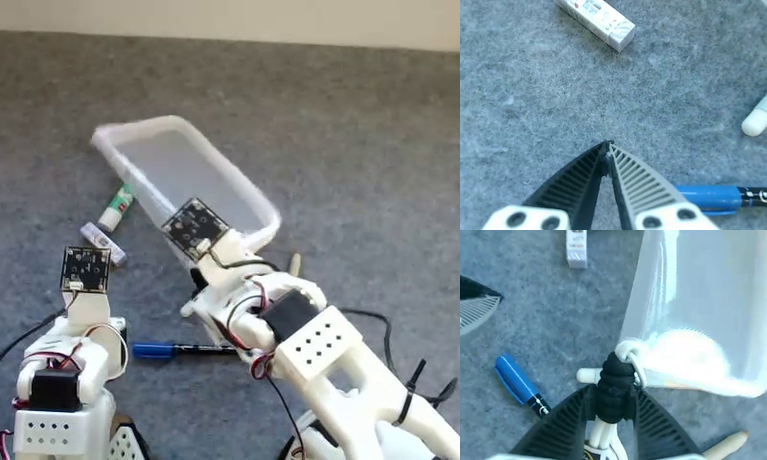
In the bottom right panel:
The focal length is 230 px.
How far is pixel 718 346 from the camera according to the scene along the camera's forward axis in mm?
198

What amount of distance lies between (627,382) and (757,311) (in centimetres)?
15.9

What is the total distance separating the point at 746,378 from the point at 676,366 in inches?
2.52

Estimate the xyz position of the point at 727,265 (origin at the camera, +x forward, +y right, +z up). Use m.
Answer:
(0.211, 0.106, 0.074)

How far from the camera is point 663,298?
7.98 inches

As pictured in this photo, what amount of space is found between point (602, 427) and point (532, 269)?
150 millimetres

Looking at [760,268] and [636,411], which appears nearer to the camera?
[636,411]

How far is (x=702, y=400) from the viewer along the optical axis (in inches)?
7.54

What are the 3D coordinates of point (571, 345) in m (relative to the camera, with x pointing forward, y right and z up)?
(0.194, -0.035, 0.000)

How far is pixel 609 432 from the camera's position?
0.124 meters

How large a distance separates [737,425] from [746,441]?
15mm

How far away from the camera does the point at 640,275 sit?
0.675 ft

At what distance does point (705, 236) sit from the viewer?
0.703 feet

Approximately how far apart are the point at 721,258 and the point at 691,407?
14.0 centimetres

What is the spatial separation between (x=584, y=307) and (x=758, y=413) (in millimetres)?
177

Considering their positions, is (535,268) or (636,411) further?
(535,268)

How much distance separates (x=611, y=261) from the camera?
0.207m

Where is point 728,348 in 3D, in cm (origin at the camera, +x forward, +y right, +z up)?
(19.9, 10.2, -0.3)

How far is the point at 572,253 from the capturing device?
0.195m

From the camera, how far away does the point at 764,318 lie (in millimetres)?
205

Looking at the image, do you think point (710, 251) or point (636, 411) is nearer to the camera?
point (636, 411)
